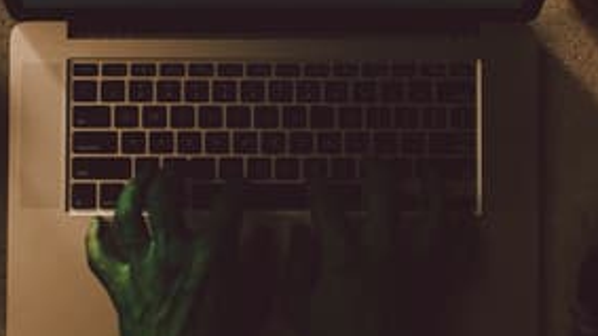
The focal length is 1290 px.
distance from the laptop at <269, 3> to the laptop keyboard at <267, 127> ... 3.4 in
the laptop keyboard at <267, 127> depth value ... 33.6 in
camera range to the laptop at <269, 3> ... 32.6 in
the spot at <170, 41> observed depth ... 33.7 in
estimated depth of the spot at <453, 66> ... 33.7 in
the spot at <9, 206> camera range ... 34.6 in
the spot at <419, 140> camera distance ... 33.7 in
